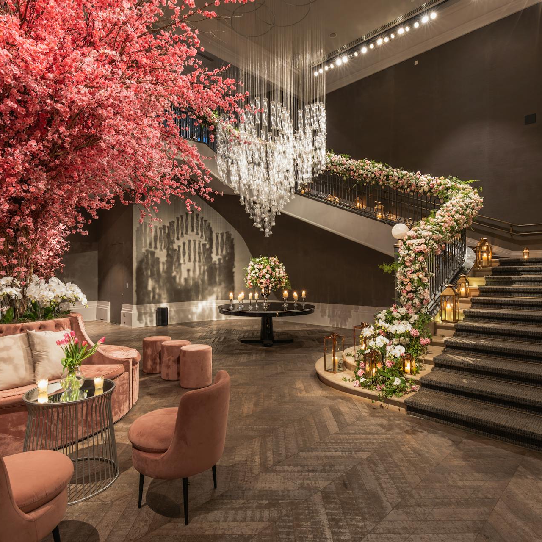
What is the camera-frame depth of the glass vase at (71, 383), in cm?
251.4
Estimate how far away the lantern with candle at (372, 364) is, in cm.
435.2
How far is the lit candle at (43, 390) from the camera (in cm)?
239.5
